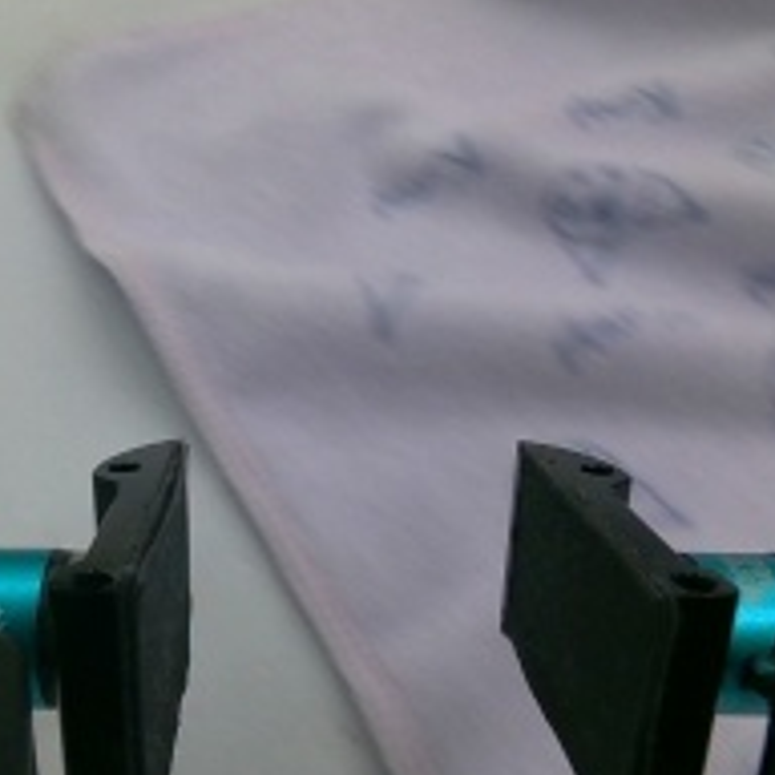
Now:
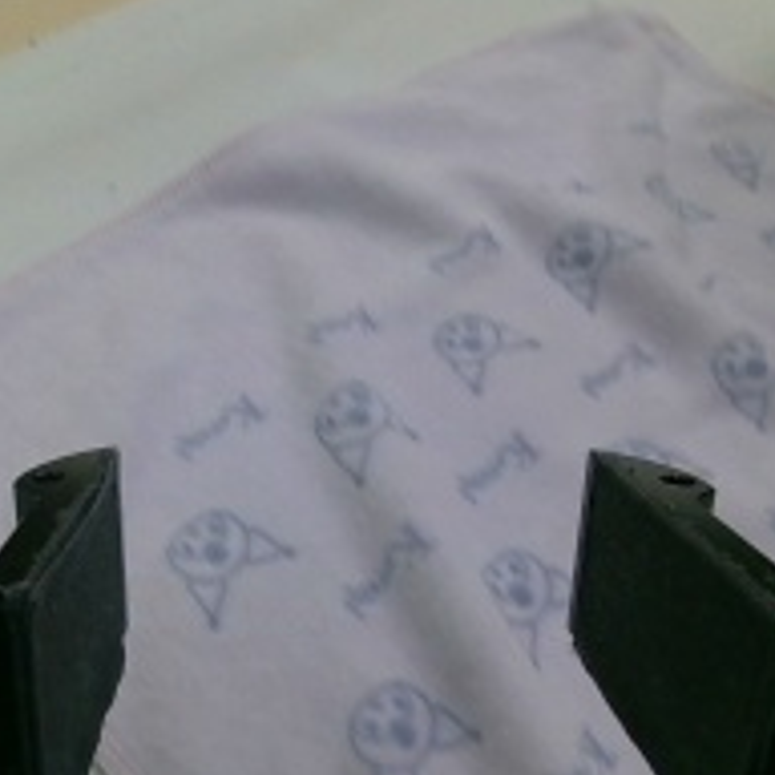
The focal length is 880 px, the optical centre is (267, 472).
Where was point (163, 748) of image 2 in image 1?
[394, 675]
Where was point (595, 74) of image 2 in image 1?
out of view
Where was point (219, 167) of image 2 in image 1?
out of view
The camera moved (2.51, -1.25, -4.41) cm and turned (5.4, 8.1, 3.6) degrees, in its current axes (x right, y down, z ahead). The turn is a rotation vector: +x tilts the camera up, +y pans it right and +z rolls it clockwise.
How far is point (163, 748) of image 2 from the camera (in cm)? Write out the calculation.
Same point in image 1: (394, 675)
Lens distortion: small
Corrected for the turn = (394, 675) rotated by (-5.4, -8.1, -3.6) degrees = (286, 757)
Parallax in x = 286 - 163 = 123 px
Pixels from centre = 286 - 267 = 19 px
Depth = (focal length * move right - pixels from centre * move ahead) / parallax = (880 * 2.51 - 19 * (-4.41)) / 123 = (2208.8 - (-83.79)) / 123 = 2292.59 / 123 = 18.6 cm
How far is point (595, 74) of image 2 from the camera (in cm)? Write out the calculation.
Same point in image 1: out of view, so can't triangulate
Depth: about 35.3 cm
